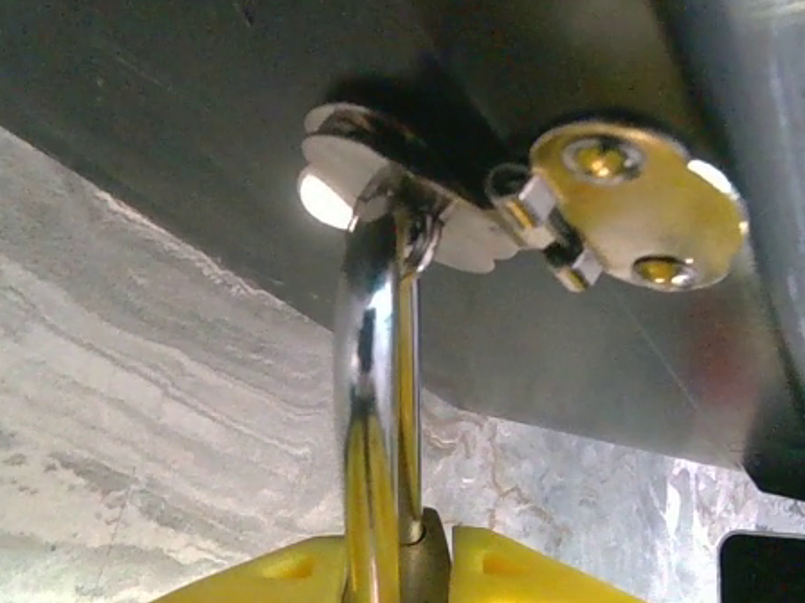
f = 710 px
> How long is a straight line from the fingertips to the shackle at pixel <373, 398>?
4.7 cm
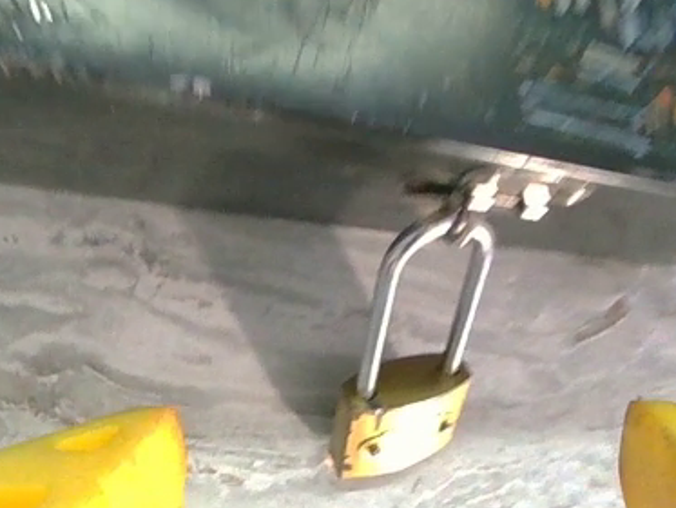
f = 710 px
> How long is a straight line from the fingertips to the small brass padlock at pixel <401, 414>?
6.1 cm
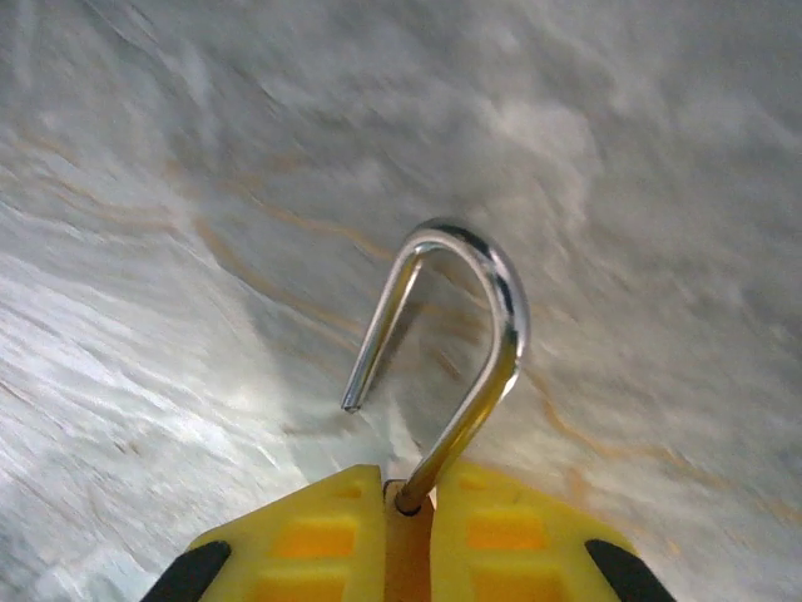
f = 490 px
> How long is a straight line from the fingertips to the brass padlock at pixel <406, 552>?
1.7 cm
